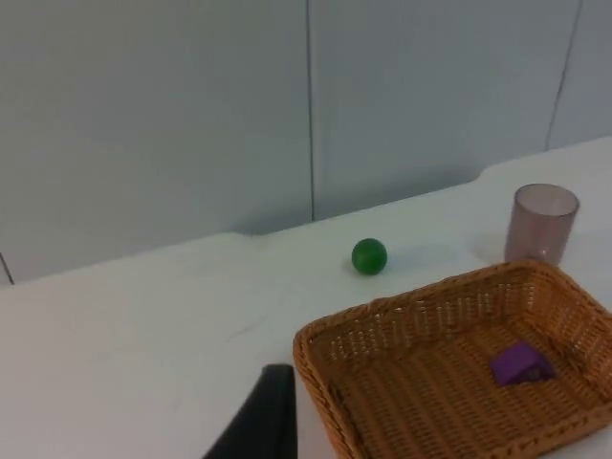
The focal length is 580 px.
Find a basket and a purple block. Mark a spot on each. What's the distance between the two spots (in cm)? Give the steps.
Basket: at (394, 370), depth ≈ 60.3 cm
Purple block: at (521, 363), depth ≈ 57.2 cm
Offset across the image ≈ 11.9 cm
Depth offset = 60.3 − 57.2 = 3.1 cm
Distance = √(offset across the image² + depth offset²) = √(11.9² + 3.1²) = 12.3 cm
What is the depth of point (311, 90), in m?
0.762
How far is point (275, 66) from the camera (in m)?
0.725
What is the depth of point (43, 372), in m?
0.634
